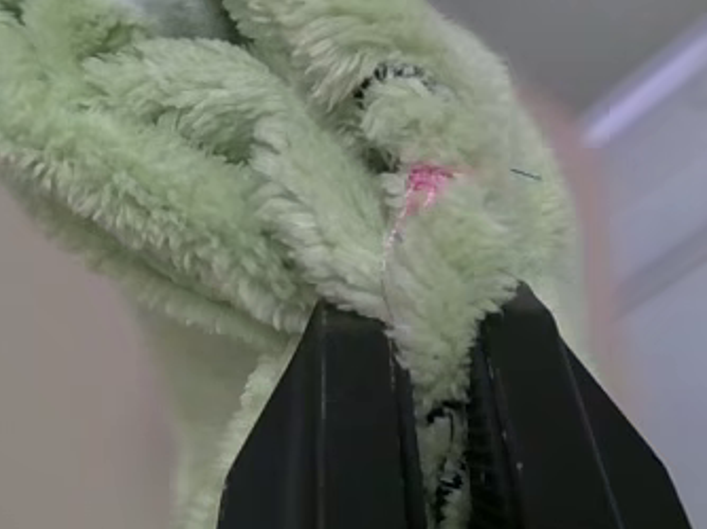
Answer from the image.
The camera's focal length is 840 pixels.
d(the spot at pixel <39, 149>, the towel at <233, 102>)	2 centimetres
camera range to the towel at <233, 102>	9 centimetres
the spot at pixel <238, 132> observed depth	9 centimetres
